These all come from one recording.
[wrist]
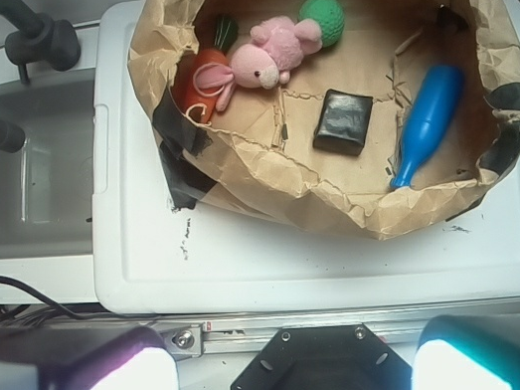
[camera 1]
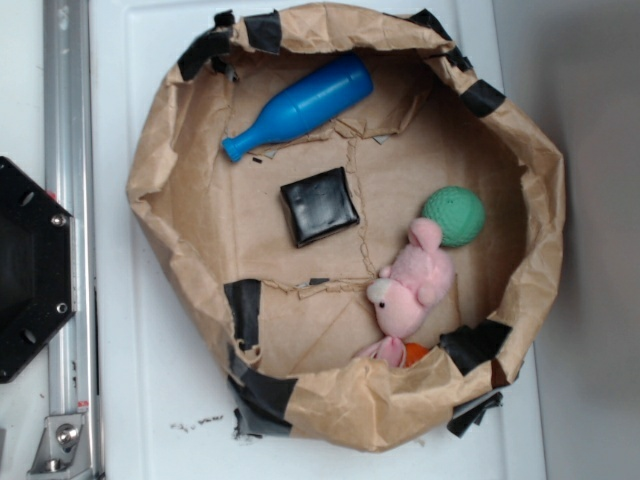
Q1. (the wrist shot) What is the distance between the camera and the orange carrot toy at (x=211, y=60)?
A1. Approx. 10.5 inches.

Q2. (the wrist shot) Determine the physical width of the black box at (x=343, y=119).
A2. Approx. 1.6 inches.

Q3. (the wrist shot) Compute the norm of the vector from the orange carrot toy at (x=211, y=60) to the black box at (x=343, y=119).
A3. Approx. 4.7 inches.

